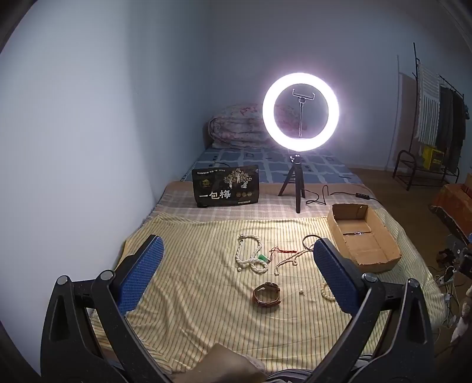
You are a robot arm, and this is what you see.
Q: Hey, how wide's the black snack bag? Answer in a sentence.
A: I'd say 143 mm.
Q: What is the true length of the black snack bag, not its size in pixels? Tell me briefly.
A: 235 mm, roughly.
Q: dist the black snack bag seen at [217, 186] to the yellow striped cloth seen at [195, 303]? Tell me briefly.
A: Around 405 mm, point to point.
